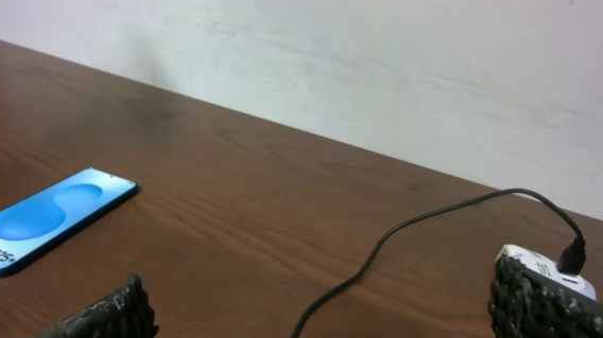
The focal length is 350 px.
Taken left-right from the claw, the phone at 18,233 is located twenty-seven centimetres left.
